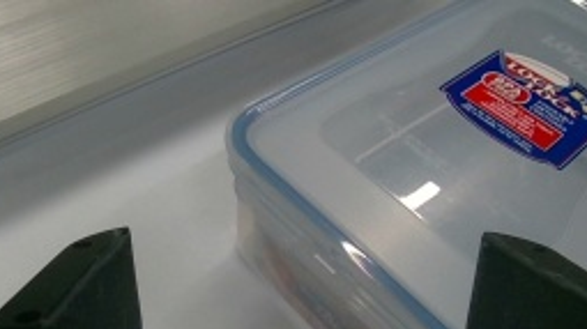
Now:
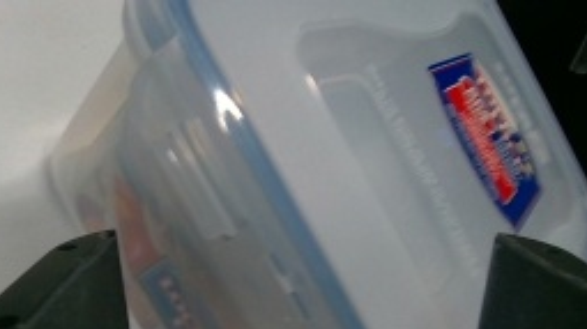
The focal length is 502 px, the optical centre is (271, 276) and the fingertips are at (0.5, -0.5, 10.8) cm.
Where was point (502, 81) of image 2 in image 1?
[554, 49]
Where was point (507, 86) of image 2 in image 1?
[562, 49]
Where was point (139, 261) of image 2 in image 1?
[289, 280]
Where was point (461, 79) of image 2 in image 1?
[483, 77]
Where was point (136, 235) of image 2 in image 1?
[282, 267]
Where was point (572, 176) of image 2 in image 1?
out of view
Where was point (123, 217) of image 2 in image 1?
[272, 259]
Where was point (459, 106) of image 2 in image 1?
[478, 99]
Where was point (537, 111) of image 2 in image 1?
out of view
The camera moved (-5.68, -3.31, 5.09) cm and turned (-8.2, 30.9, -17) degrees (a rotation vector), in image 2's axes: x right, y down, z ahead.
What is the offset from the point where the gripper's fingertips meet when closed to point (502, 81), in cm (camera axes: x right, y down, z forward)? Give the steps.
Same point in image 1: (554, 49)
Lens distortion: small
Corrected for the turn = (554, 49) rotated by (8.2, -30.9, 17) degrees = (324, 50)
Shift in x = 324 − 502 = -178 px
Pixels from centre = 324 − 271 = 53 px
Depth = (focal length × move right − pixels from centre × move ahead) / shift = (502 × (-5.68) − 53 × 5.09) / (-178) = (-2851.36 − 269.77) / (-178) = -3121.13 / (-178) = 17.5 cm
Right of the camera = (x − centre x) × depth / focal length = (502 − 271) × 17.5 / 502 = 8.1 cm
Down from the camera = (y − centre y) × depth / focal length = (81 − 276) × 17.5 / 502 = -6.8 cm
From the fingertips = (right, down, depth) − fingertips = (8.1, -6.8, 17.5) − (0.5, -0.5, 10.8) = (7.6, -6.3, 6.7) cm
Between the fingers? no
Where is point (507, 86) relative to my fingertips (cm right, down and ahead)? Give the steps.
Same point in image 1: (562, 49)
Lens distortion: small
Corrected for the turn = (562, 49) rotated by (8.2, -30.9, 17) degrees = (330, 53)
Shift in x = 330 − 507 = -177 px
Pixels from centre = 330 − 271 = 59 px
Depth = (focal length × move right − pixels from centre × move ahead) / shift = (502 × (-5.68) − 59 × 5.09) / (-177) = (-2851.36 − 300.31) / (-177) = -3151.67 / (-177) = 17.8 cm
Right of the camera = (x − centre x) × depth / focal length = (507 − 271) × 17.8 / 502 = 8.4 cm
Down from the camera = (y − centre y) × depth / focal length = (86 − 276) × 17.8 / 502 = -6.7 cm
From the fingertips = (right, down, depth) − fingertips = (8.4, -6.7, 17.8) − (0.5, -0.5, 10.8) = (7.9, -6.2, 7.0) cm
Between the fingers? no
